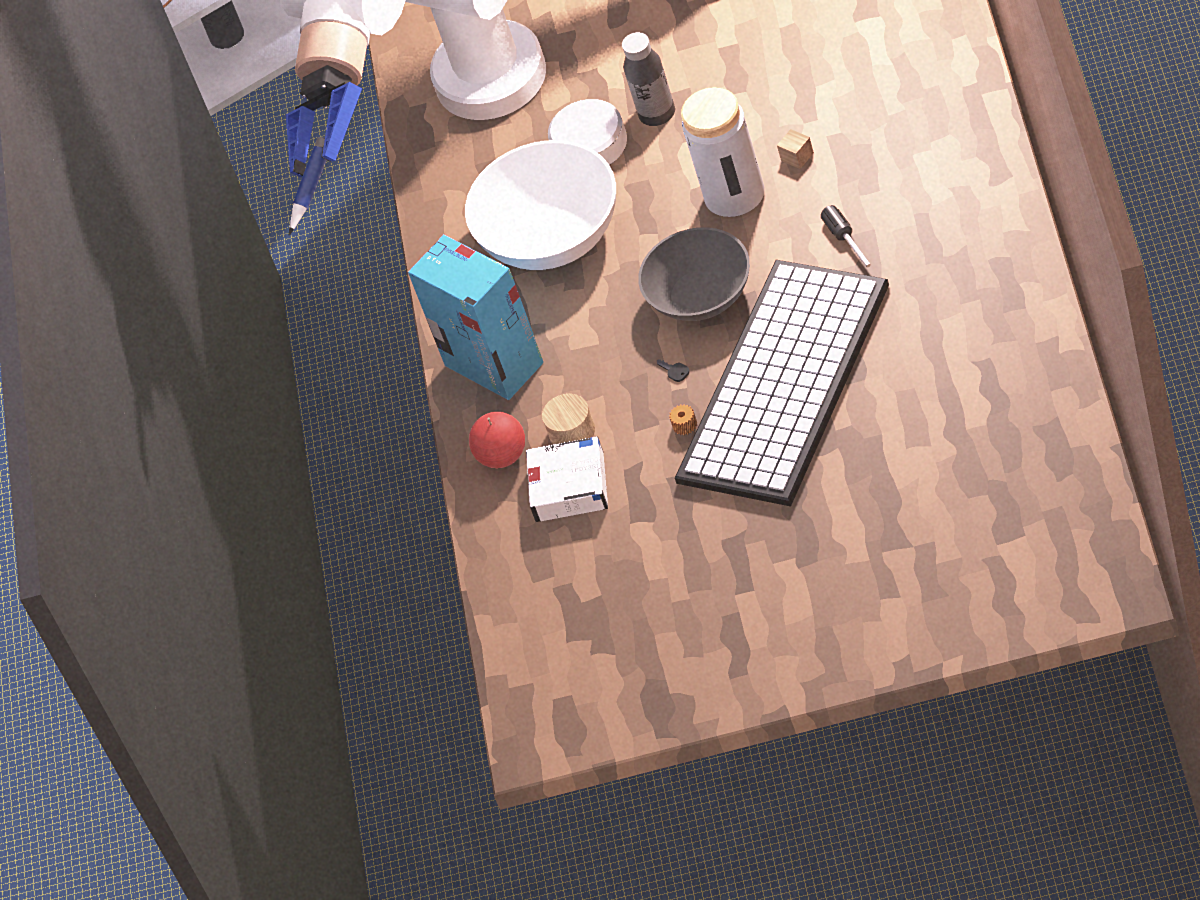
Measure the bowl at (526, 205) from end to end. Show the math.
Physical span ≈ 16.4 cm
Edge pixels: (465, 205), (614, 205)
Apparent span = 614 - 465 = 149 px
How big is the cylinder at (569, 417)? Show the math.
Physical span ≈ 5.0 cm
Edge pixels: (545, 426), (589, 411)
Apparent span = sqrt((589 - 545)^2 + (426 - 411)^2) = 46 px
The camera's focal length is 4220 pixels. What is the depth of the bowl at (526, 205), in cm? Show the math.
Depth = focal length * physical span / apparent span = 4220 * 16.4 / 149 = 464.5 cm
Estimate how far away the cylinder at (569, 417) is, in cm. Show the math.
Depth = focal length * physical span / apparent span = 4220 * 5.0 / 46 = 458.7 cm
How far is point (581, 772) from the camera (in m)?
4.222
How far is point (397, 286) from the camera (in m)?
5.912
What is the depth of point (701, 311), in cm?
449.7
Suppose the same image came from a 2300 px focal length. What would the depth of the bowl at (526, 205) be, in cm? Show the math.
Depth = focal length * physical span / apparent span = 2300 * 16.4 / 149 = 253.2 cm
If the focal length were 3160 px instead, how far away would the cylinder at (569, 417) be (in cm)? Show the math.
Depth = focal length * physical span / apparent span = 3160 * 5.0 / 46 = 343.5 cm
